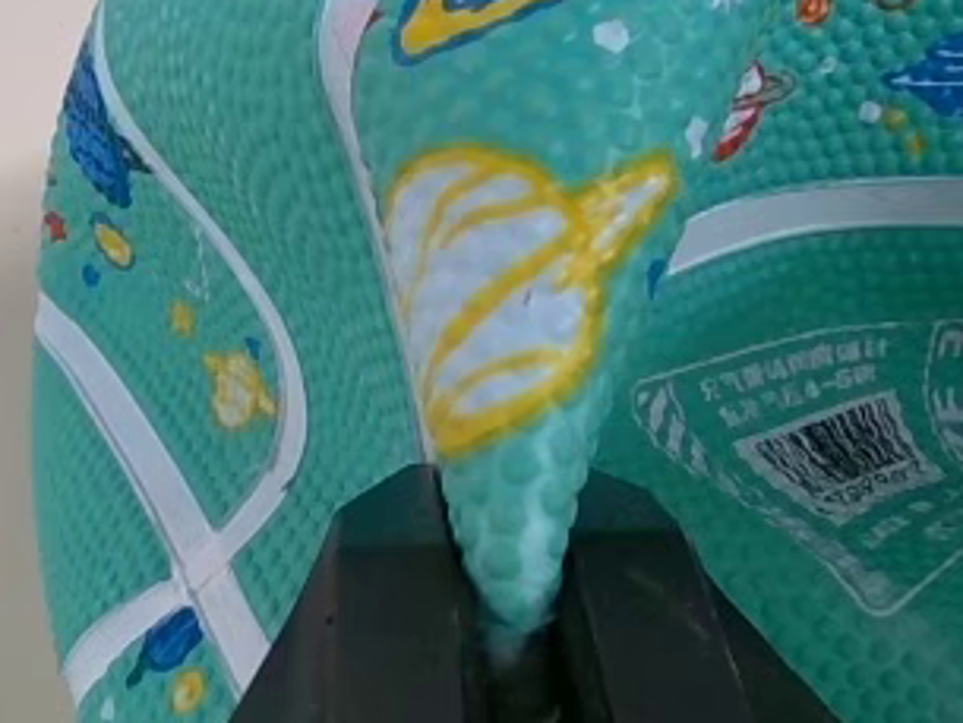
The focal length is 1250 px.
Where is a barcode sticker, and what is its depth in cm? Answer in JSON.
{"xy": [847, 456], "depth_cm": 14.2}
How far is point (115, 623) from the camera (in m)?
0.135
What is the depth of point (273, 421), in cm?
12.1
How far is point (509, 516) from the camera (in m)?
0.073
